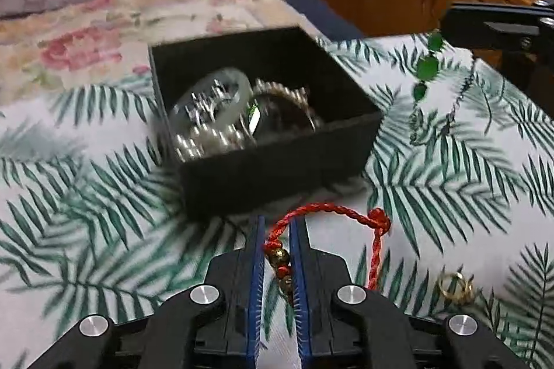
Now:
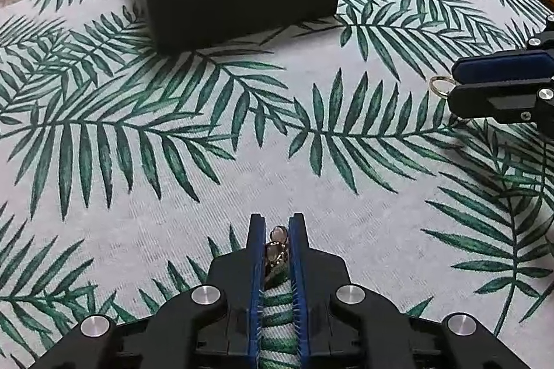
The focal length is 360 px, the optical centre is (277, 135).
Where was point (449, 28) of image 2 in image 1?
[469, 181]
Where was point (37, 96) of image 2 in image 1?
[64, 245]
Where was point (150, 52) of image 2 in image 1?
[179, 213]
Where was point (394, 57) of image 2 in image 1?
[416, 227]
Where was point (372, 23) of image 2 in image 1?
[397, 182]
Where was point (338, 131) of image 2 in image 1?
hidden
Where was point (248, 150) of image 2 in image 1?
[279, 340]
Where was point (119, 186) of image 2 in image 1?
hidden
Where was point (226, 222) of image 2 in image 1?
out of view
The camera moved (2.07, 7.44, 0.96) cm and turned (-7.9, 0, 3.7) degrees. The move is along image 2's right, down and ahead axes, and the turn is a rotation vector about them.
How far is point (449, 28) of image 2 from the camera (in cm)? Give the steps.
Same point in image 1: (469, 181)
Lens distortion: too large to triangulate
Depth by eye ≈ 25.1 cm
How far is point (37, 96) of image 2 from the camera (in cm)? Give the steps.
Same point in image 1: (64, 245)
Lens distortion: too large to triangulate
Depth by eye ≈ 18.6 cm
